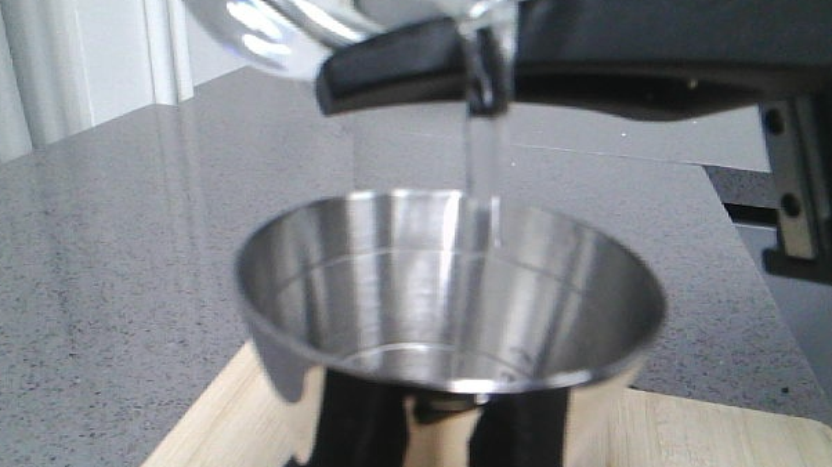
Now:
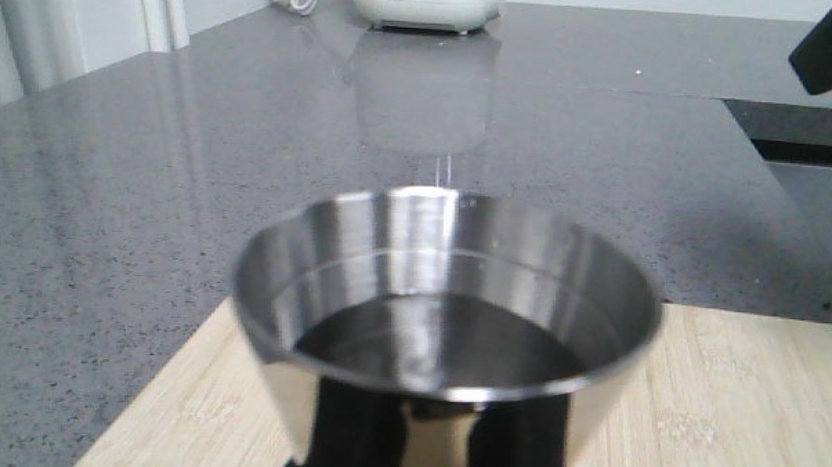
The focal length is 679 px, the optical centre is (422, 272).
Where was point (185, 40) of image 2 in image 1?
[190, 92]
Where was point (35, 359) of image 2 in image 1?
[36, 432]
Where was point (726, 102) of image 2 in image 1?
[706, 169]
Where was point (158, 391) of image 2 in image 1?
out of view
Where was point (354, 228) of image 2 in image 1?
moved
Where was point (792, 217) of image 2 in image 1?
[760, 295]
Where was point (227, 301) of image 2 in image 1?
[219, 374]
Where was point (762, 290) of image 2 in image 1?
[725, 372]
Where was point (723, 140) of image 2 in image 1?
[700, 210]
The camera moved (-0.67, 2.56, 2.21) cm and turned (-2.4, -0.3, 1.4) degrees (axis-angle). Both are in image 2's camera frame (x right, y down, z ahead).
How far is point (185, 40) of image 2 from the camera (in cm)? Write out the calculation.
Same point in image 1: (190, 92)
Lens distortion: small
With the camera's turn undone = (190, 92) rotated by (2.4, 0.3, -1.4) degrees = (187, 67)
Parallax in y = 67 - 40 = 27 px
Pixels from centre = 67 - 272 = -205 px
Depth = (focal length * move down - pixels from centre * move ahead) / parallax = (679 * 2.56 - (-205) * 2.21) / 27 = (1738.24 - (-453.05)) / 27 = 2191.29 / 27 = 81.2 cm
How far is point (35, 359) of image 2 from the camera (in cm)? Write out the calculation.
Same point in image 1: (36, 432)
Lens distortion: small
With the camera's turn undone = (36, 432) rotated by (2.4, 0.3, -1.4) degrees = (48, 411)
Parallax in y = 411 - 359 = 52 px
Pixels from centre = 411 - 272 = 139 px
Depth = (focal length * move down - pixels from centre * move ahead) / parallax = (679 * 2.56 - 139 * 2.21) / 52 = (1738.24 - 307.19) / 52 = 1431.05 / 52 = 27.5 cm
